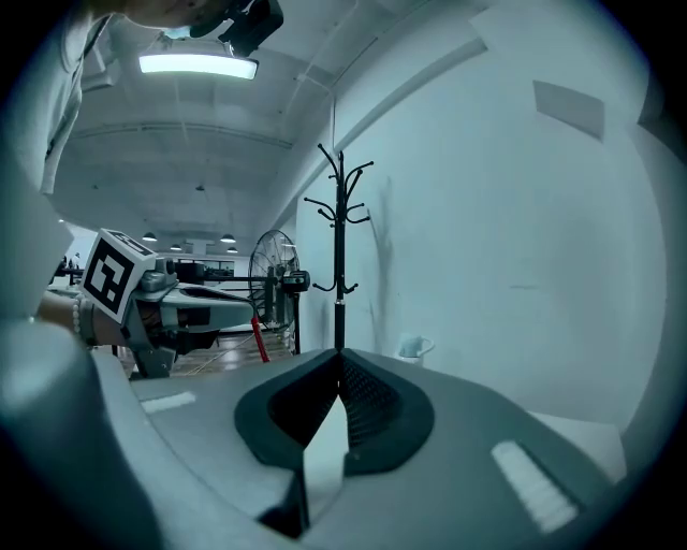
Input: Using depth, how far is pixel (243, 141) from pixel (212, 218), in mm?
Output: 3151 millimeters
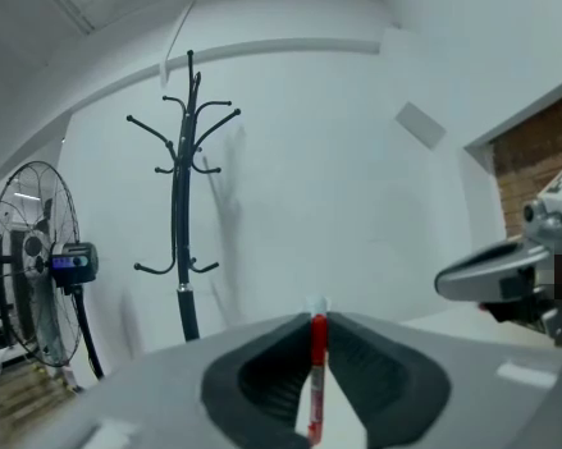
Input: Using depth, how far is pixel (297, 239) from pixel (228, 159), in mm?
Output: 442 millimeters
